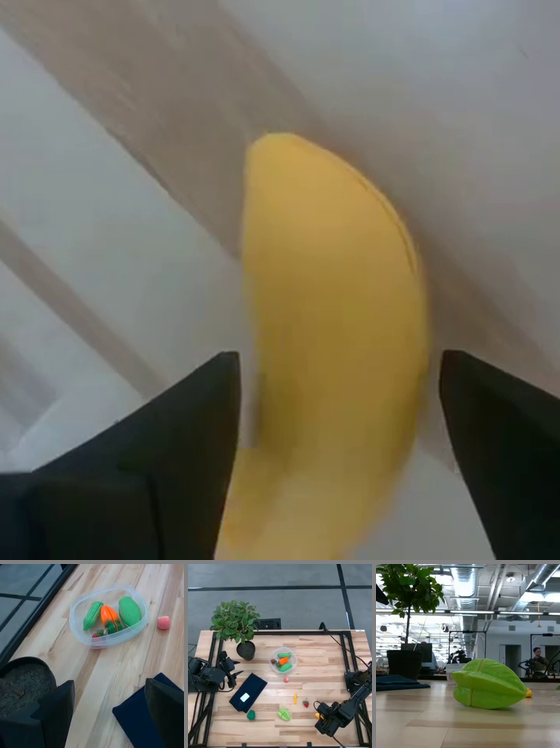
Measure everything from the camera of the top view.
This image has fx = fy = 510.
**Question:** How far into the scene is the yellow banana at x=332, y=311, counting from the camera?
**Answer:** 4 inches

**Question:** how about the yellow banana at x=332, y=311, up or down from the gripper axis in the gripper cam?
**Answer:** up

